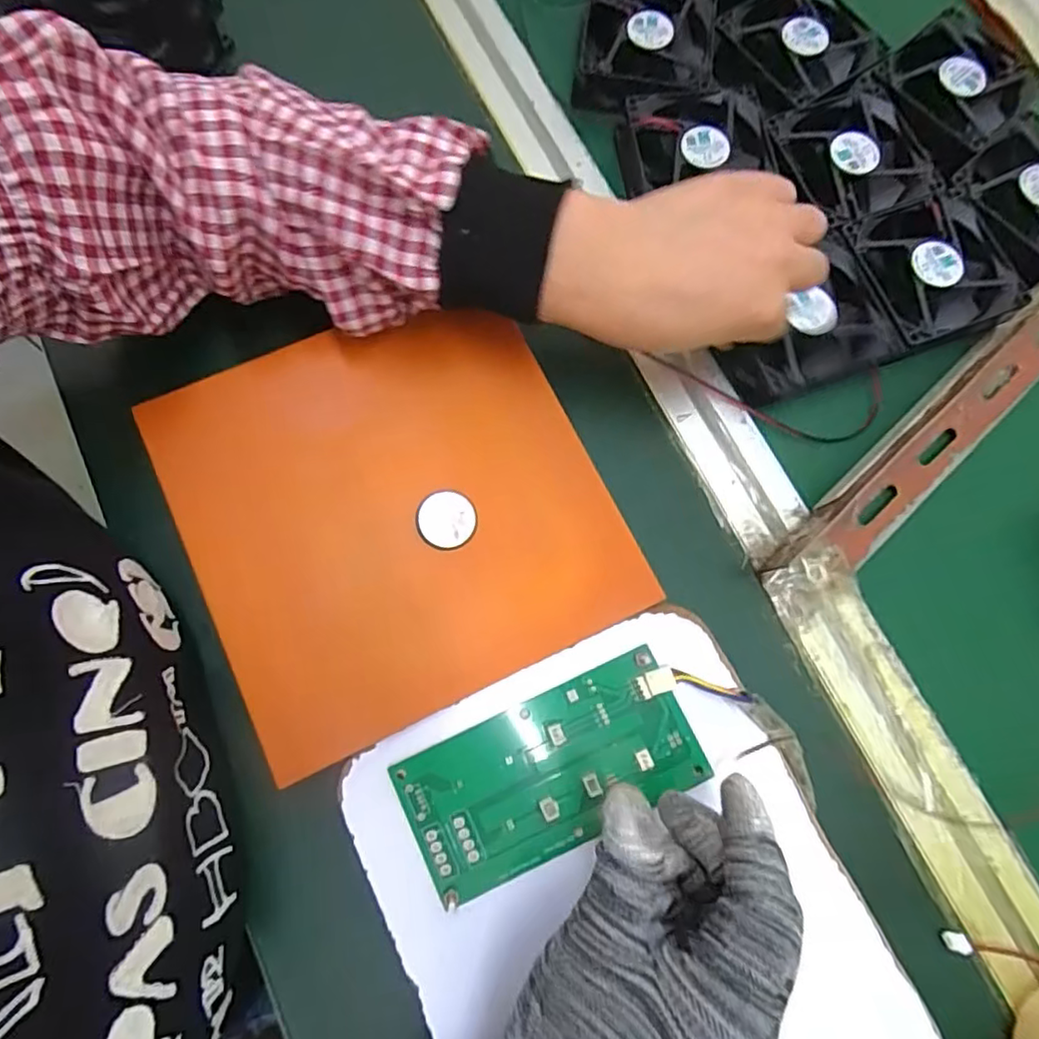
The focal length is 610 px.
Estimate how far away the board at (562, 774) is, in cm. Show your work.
Edge pixels: (415, 841), (683, 713)
True size ≈ 13.5 cm
Apparent size = √((683 − 415)² + (841 − 713)²) = 297 px
Depth = focal length × true size ÷ apparent size = 610 × 13.5 ÷ 297 = 27.7 cm
